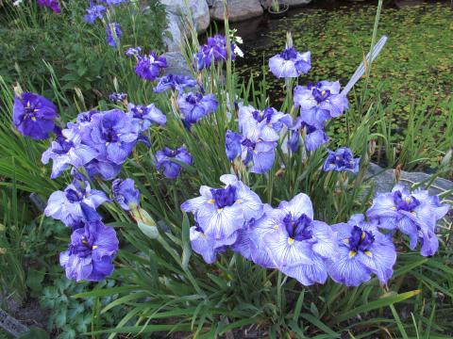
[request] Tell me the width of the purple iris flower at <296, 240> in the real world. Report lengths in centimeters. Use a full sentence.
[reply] To fit around the purple iris flower at <296, 240>, the fingers should spread 15 cm.
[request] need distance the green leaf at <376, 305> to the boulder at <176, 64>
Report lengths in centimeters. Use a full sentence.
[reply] A straight line from the green leaf at <376, 305> to the boulder at <176, 64> would be 192 cm long.
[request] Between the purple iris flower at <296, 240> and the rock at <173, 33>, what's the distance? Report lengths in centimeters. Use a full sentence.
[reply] The distance from the purple iris flower at <296, 240> to the rock at <173, 33> is 269 cm.
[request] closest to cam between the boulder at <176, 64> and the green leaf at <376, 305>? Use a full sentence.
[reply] Of the boulder at <176, 64> and the green leaf at <376, 305>, the shallower in depth is the green leaf.
